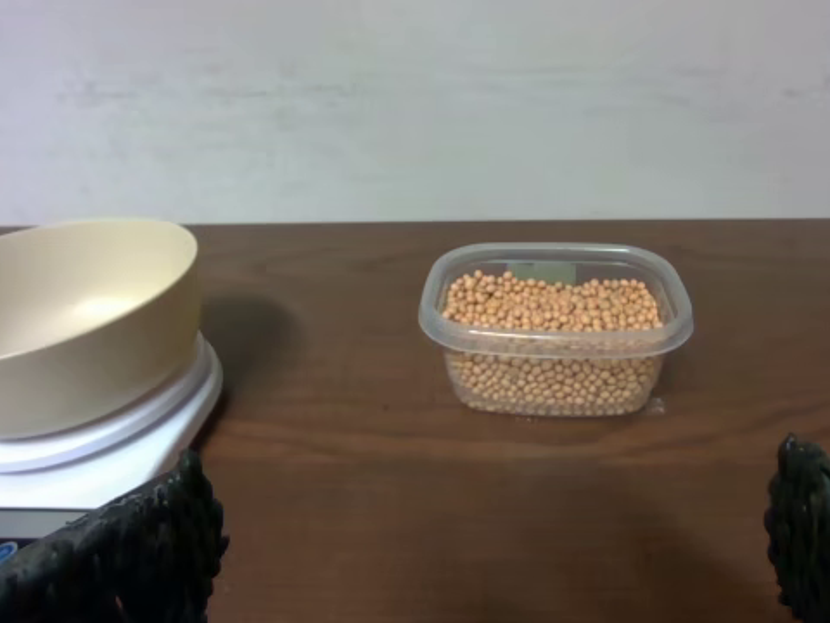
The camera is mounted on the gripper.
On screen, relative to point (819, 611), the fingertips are higher.
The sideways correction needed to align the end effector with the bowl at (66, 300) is 28 centimeters to the left.
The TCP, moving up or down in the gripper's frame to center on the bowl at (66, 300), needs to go 8 centimeters down.
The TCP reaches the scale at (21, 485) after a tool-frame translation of 24 centimeters to the left, 13 centimeters down and 15 centimeters forward.
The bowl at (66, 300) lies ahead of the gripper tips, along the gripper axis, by 27 centimeters.
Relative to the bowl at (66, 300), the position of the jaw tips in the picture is lower.
